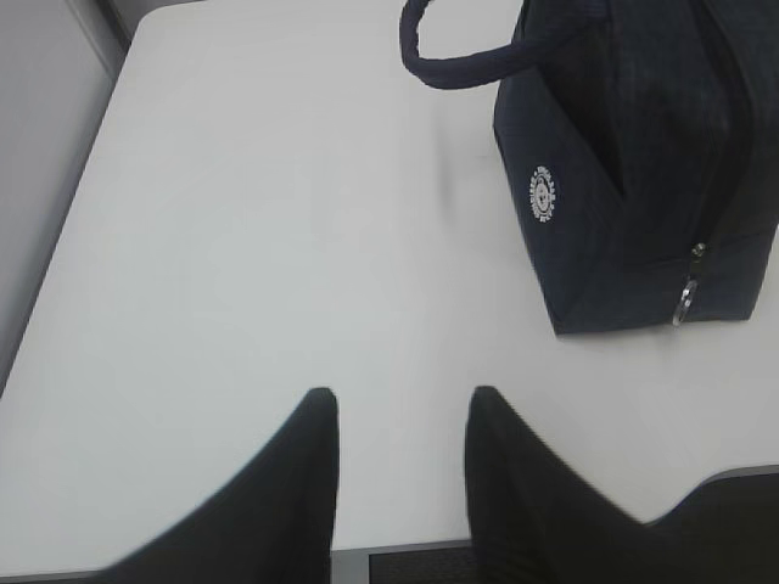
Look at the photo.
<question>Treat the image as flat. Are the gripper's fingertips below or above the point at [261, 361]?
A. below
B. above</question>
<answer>A</answer>
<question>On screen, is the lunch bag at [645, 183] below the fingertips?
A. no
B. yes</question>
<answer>A</answer>
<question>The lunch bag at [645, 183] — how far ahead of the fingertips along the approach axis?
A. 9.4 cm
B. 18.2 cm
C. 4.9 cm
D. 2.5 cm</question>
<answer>B</answer>
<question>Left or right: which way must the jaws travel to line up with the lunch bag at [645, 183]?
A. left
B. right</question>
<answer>B</answer>
